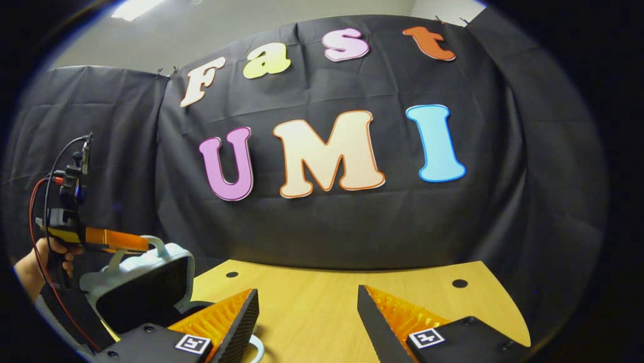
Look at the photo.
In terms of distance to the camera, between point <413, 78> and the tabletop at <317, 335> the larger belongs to point <413, 78>.
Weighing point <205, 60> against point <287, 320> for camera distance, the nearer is point <287, 320>.
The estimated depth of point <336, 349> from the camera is 288 mm.
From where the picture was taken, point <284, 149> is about 693 mm away.
